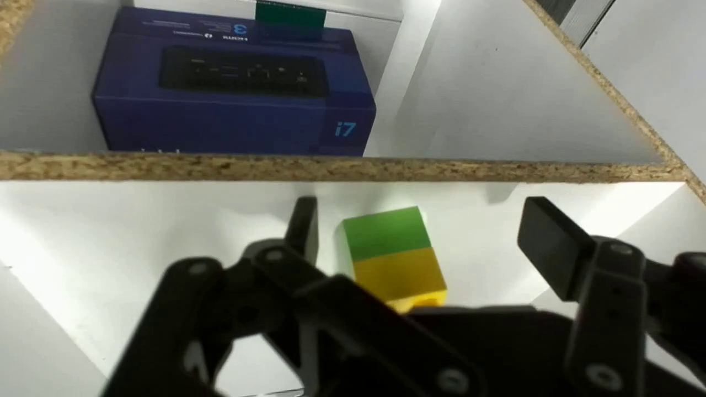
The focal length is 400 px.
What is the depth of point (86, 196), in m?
0.13
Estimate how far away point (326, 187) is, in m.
0.14
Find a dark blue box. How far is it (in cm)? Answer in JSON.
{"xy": [237, 111], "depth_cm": 25.7}
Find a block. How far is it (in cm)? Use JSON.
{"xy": [393, 248], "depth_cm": 15.9}
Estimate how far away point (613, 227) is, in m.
0.21
